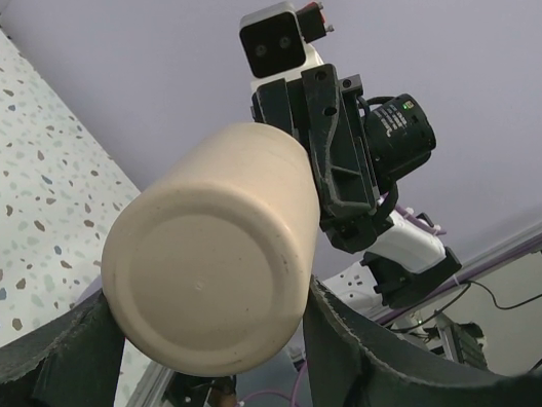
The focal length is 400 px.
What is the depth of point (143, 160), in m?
0.904
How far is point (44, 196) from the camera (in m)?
0.643
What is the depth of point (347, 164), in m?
0.257
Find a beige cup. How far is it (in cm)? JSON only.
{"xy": [208, 255], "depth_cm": 10.4}
